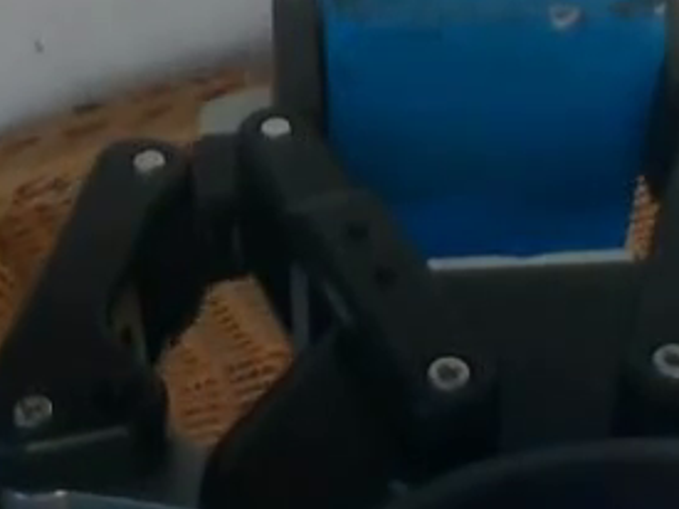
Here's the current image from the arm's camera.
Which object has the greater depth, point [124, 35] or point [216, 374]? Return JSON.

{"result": "point [216, 374]"}

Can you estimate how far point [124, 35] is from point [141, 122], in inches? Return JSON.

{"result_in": 1.5}

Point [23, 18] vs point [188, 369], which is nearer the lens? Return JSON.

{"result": "point [23, 18]"}

